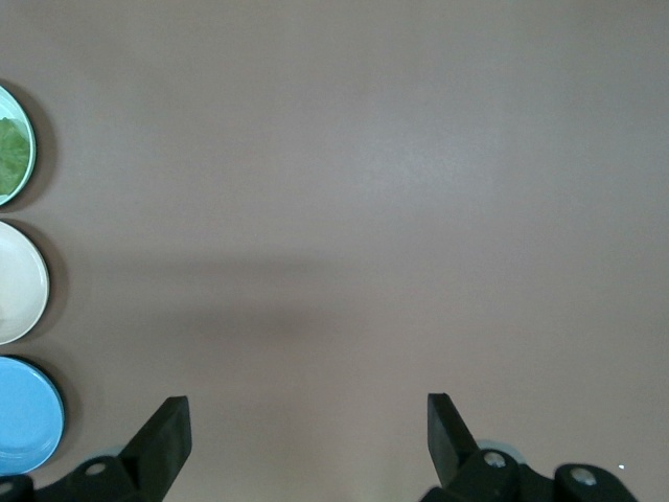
distance camera the spot at pixel (417,389) 25.2 inches
The spot at pixel (28,412) is how far from the spot at pixel (593,81)? 38.1 inches
Judging from the image, how far is the spot at pixel (470,394) from the plates at (22,282)? 28.0 inches
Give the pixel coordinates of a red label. I can't tell, because I don't see any red label.
